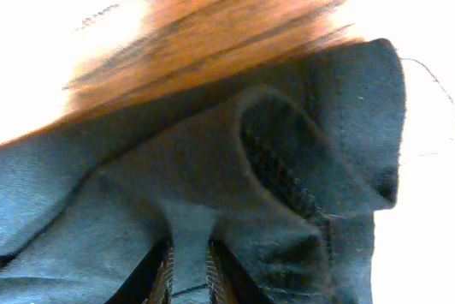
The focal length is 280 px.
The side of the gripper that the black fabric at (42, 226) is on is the left.
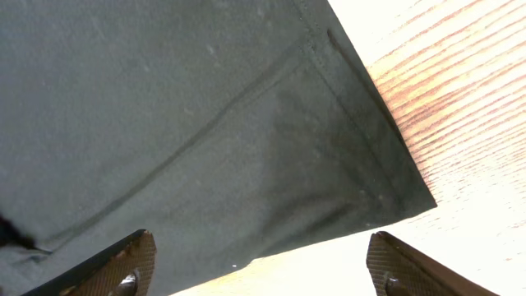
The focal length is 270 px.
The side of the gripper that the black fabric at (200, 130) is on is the left.
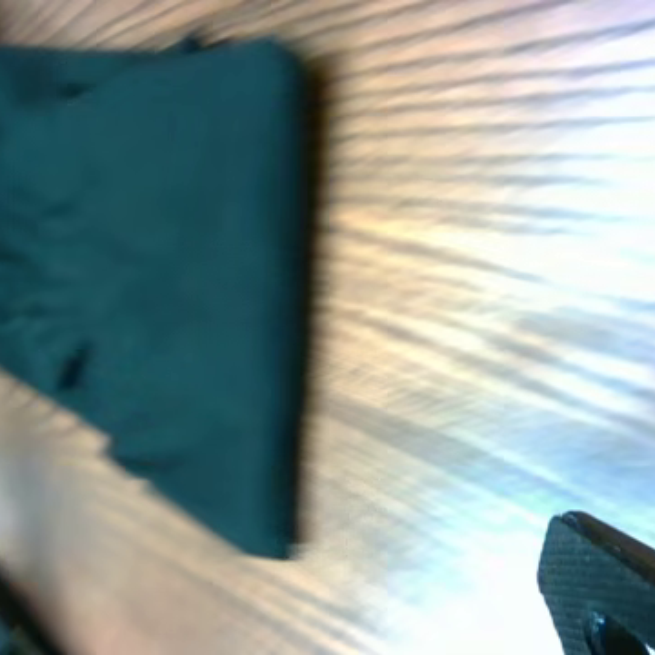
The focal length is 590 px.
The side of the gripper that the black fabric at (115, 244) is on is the left.
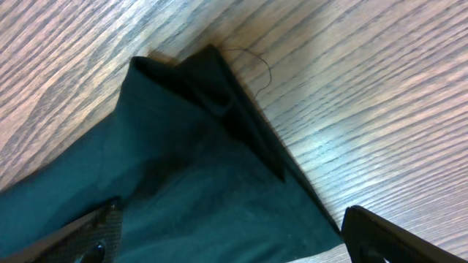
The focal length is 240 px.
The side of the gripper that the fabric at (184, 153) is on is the left.
